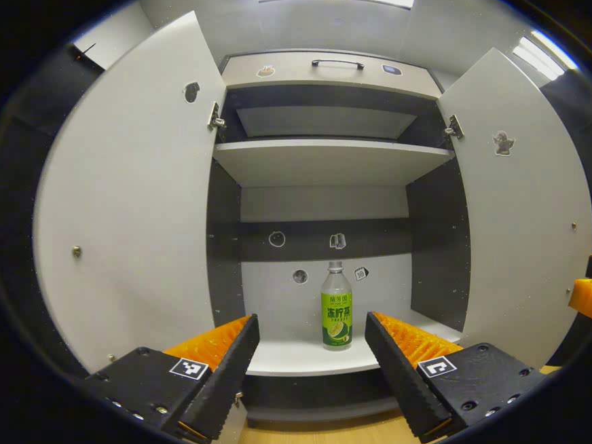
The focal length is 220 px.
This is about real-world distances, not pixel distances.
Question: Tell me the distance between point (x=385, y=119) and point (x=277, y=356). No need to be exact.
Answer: 27 in

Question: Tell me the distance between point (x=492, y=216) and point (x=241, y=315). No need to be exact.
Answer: 23 in

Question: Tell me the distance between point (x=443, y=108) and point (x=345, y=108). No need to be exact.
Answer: 9 in

